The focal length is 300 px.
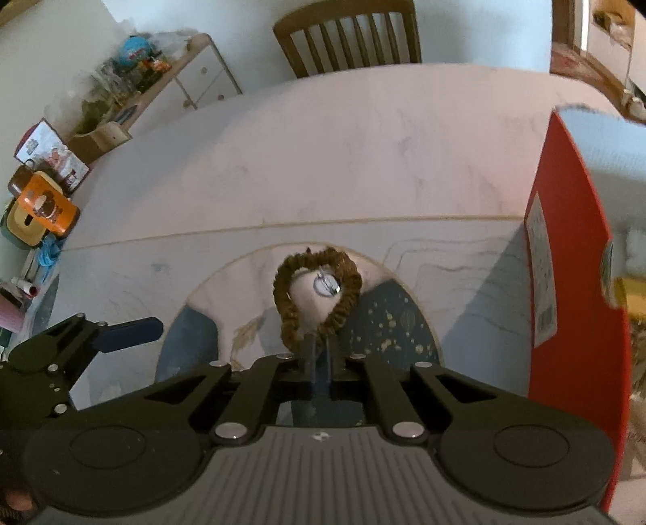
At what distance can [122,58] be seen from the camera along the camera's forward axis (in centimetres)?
57.0

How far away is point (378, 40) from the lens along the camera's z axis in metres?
0.67

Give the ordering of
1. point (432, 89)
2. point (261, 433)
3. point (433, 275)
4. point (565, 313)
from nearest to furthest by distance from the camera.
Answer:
point (261, 433), point (565, 313), point (433, 275), point (432, 89)

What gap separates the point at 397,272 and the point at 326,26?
0.81 m

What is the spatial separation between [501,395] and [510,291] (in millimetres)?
141

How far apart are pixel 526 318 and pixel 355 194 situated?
0.539 ft

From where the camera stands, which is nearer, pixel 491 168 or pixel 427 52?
pixel 491 168

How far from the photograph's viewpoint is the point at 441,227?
0.21 m

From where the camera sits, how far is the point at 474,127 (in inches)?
9.97

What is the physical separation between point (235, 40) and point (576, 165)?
3.331 ft

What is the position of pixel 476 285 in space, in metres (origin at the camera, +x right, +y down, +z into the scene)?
(0.101, 0.005, 0.189)

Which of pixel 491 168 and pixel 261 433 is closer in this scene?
pixel 261 433

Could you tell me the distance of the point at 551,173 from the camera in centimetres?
13.5

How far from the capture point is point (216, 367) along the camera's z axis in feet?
0.28

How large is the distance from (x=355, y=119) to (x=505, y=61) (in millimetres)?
842

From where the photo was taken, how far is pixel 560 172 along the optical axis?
0.12 metres

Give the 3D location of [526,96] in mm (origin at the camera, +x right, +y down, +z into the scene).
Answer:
(244, -224, 262)

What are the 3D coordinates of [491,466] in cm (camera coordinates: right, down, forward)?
(3.0, 3.5, 4.2)

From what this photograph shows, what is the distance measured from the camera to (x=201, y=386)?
7.3 centimetres

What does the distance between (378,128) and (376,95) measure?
6.9 cm

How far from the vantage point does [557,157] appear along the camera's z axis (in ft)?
0.40

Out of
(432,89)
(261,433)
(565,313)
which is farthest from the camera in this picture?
(432,89)
